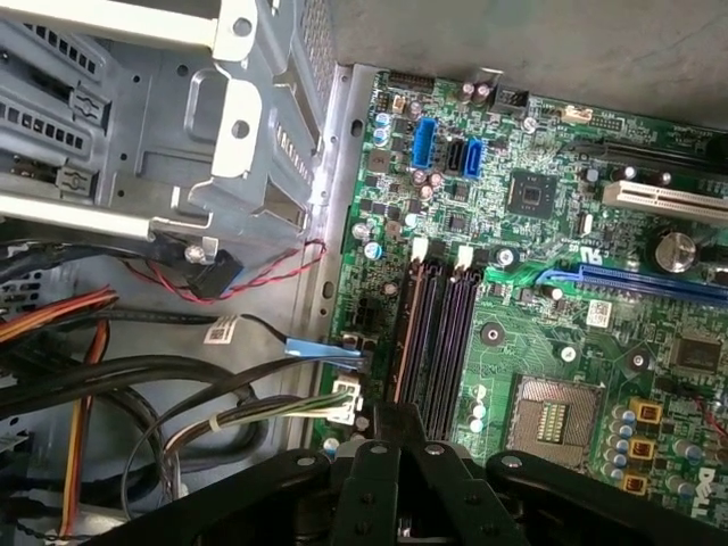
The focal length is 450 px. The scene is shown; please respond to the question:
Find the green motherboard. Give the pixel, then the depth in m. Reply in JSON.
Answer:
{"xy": [547, 296], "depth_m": 0.222}

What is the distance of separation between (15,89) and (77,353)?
0.128 metres

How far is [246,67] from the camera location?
9.0 centimetres

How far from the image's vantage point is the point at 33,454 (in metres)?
0.234

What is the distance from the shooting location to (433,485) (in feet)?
0.315

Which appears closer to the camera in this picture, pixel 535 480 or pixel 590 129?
pixel 535 480

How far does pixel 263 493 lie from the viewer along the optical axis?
0.090 m

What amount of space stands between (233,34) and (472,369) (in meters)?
0.188

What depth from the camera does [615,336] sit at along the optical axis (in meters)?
0.225

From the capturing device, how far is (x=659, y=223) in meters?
0.223

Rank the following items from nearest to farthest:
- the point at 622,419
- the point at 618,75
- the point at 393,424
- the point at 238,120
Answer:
the point at 238,120 < the point at 393,424 < the point at 618,75 < the point at 622,419

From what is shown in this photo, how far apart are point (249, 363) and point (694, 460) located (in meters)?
0.232

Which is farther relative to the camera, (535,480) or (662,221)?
(662,221)

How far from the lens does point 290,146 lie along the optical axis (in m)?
0.149

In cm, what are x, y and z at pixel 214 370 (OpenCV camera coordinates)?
(-6.9, 4.3, 20.7)

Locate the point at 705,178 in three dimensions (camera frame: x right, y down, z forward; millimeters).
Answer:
(168, -49, 218)

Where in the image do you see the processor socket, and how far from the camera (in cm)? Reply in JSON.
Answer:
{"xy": [554, 416], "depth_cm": 22.5}

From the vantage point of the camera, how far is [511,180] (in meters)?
0.221

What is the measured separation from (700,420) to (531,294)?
0.110m
